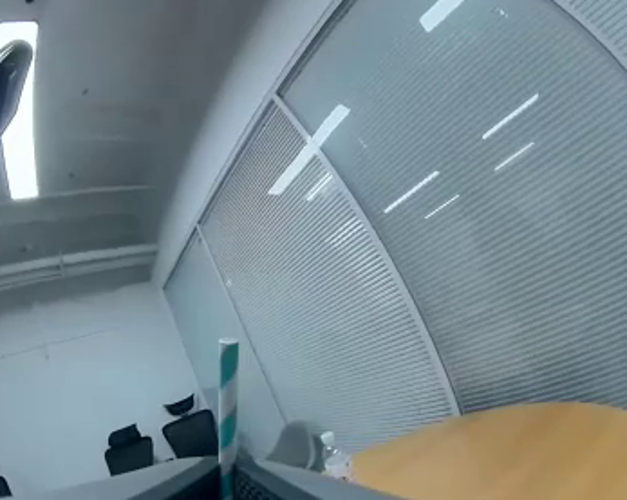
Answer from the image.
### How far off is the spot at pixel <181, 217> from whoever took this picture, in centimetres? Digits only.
217.7

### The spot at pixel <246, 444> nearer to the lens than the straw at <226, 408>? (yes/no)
No

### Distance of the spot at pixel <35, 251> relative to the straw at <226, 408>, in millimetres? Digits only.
3147

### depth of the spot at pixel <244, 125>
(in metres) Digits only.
1.611

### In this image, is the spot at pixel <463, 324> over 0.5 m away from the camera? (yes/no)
Yes

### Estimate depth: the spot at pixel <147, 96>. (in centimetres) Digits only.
213.3

